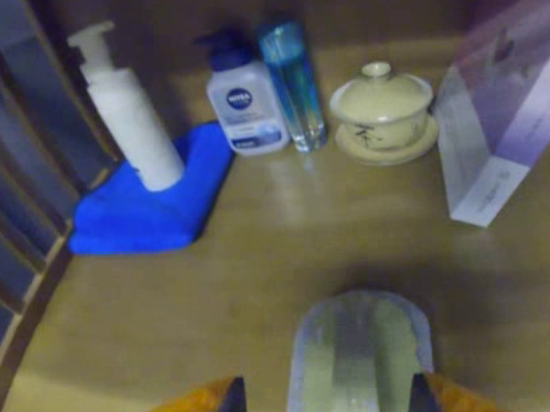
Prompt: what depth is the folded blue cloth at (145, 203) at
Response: 37.3 centimetres.

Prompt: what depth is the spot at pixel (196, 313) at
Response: 28.8 centimetres.

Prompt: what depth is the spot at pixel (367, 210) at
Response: 31.9 centimetres.

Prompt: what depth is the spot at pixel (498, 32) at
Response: 24.0 centimetres.

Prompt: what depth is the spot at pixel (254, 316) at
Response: 27.3 centimetres.

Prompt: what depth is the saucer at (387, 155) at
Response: 33.5 centimetres.

